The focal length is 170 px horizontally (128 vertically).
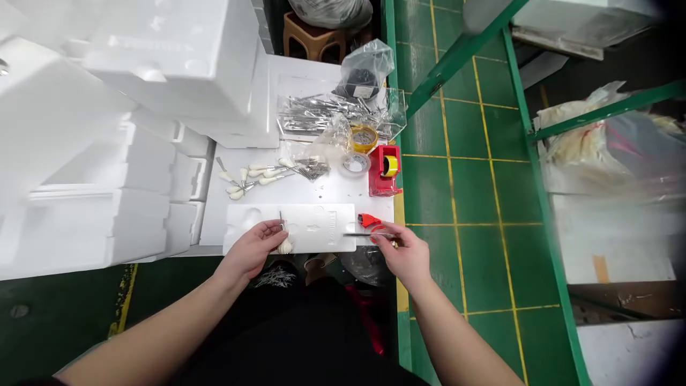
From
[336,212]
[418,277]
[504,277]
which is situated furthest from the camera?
[504,277]

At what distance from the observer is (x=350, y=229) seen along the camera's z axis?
44.9cm

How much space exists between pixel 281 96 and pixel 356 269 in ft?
3.66

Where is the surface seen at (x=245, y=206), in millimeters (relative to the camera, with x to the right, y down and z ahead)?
(-245, 47, 429)

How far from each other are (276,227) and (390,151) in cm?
44.7

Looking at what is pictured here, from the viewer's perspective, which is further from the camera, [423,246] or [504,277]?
[504,277]

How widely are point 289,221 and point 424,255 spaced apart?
0.32 meters

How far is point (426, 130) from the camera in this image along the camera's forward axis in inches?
27.31

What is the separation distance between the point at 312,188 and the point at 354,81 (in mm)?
460

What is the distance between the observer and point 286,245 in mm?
342

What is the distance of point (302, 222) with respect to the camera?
43.5 centimetres

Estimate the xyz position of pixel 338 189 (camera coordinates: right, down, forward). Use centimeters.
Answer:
(-0.4, -1.5, 57.3)

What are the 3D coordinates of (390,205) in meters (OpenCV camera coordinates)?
(0.177, 0.061, 0.588)

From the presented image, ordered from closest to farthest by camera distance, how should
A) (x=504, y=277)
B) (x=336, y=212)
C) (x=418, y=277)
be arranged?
(x=418, y=277)
(x=336, y=212)
(x=504, y=277)

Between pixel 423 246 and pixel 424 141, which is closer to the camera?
pixel 423 246

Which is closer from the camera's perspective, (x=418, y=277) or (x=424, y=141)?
(x=418, y=277)

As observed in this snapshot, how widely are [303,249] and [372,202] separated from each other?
0.30m

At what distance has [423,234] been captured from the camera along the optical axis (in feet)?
2.01

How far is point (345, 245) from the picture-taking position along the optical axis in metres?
0.43

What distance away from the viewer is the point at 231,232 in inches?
16.68

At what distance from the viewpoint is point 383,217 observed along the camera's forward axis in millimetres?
571

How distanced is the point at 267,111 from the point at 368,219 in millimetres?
504

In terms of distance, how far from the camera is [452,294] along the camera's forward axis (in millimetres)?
588
